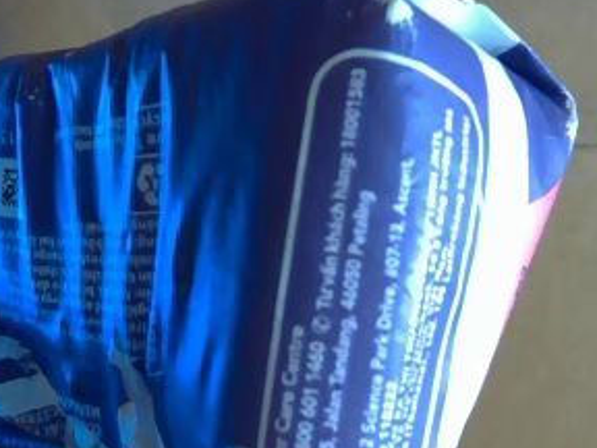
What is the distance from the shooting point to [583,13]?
0.687ft

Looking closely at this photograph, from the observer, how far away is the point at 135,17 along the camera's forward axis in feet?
0.720

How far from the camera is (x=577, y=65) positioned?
0.218 meters

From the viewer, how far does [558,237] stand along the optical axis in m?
0.261

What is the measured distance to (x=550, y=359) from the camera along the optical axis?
0.308 m

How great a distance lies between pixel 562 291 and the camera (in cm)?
28.0
